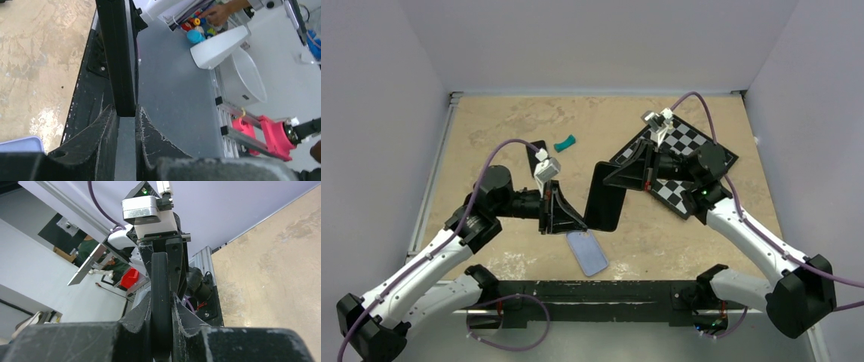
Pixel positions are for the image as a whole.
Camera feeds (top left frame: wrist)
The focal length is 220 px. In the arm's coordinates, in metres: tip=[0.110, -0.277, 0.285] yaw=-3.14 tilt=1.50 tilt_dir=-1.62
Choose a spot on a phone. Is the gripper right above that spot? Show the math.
Phone: pixel (111, 24)
Going straight down, the gripper lands at: (24, 179)
Gap right in the picture ≈ -0.041 m (measured in the arm's xy plane; from this camera angle, the point appears right of the landing spot)
Gap up in the picture ≈ 0.010 m
Picture right, in the arm's axes = (cos(yaw), sin(yaw)) = (cos(-3.14), sin(-3.14)) = (-1.000, -0.002)
Picture up, in the arm's axes = (-sin(yaw), cos(yaw)) = (0.002, -1.000)
Move = gap right × picture right + gap up × picture up = -0.041 × (-1.000, -0.002) + 0.010 × (0.002, -1.000) = (0.041, -0.010) m
Target = tip + move = (0.110, -0.277) + (0.041, -0.010) = (0.151, -0.287) m
Length of the move = √(0.041² + (-0.010)²) = 0.042 m
Lined up (within 0.02 m)? 0.042 ≥ 0.02, so no
